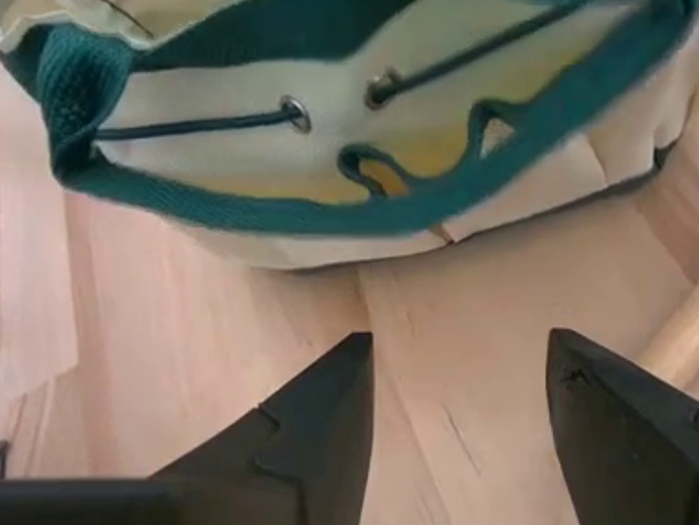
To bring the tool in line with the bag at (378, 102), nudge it left.
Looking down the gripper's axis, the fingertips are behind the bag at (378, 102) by 62 mm.
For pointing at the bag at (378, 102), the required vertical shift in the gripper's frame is up.
